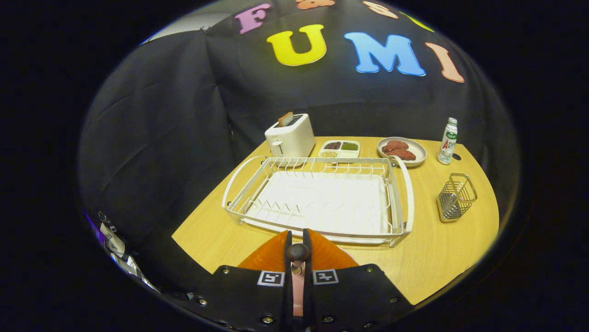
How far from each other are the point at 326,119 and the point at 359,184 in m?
0.475

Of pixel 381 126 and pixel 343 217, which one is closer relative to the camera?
pixel 343 217

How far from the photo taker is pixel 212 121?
78.4cm

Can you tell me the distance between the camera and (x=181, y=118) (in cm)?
59.8

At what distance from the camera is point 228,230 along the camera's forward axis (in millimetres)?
350

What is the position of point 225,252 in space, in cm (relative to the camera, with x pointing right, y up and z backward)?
(-18.0, -22.5, -28.3)

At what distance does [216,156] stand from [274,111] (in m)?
0.483

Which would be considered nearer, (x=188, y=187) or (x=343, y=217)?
(x=343, y=217)

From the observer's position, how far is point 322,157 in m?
0.570

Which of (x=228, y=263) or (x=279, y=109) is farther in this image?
(x=279, y=109)

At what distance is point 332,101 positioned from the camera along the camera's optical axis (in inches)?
25.58

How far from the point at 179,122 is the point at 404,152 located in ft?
3.588

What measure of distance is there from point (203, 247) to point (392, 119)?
950mm

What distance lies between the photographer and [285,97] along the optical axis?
2.306 feet

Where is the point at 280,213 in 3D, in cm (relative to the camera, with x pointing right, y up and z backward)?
(-4.9, -12.1, -36.7)

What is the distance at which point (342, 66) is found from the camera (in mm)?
508

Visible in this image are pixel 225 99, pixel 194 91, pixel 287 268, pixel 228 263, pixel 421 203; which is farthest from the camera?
pixel 225 99

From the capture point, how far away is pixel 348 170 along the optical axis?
46.8 centimetres

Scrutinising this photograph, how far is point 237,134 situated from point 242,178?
1.811 feet

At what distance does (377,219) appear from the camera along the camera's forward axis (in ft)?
0.952

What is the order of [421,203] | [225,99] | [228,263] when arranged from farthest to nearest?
[225,99] → [421,203] → [228,263]

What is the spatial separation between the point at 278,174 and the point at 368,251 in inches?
15.64

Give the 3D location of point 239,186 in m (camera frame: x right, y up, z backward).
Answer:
(-0.220, -0.063, -0.518)
